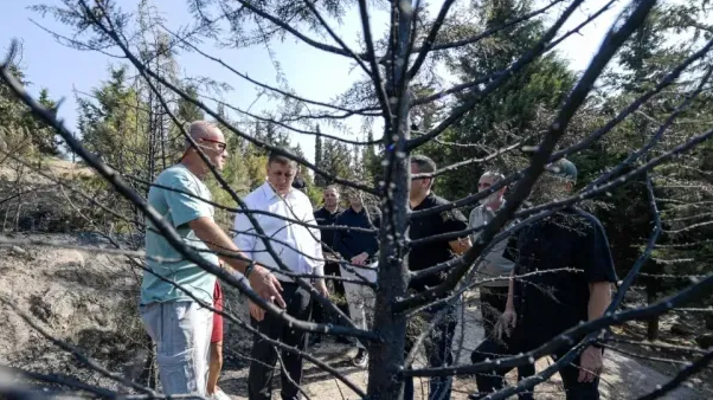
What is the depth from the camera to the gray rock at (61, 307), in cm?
458.6
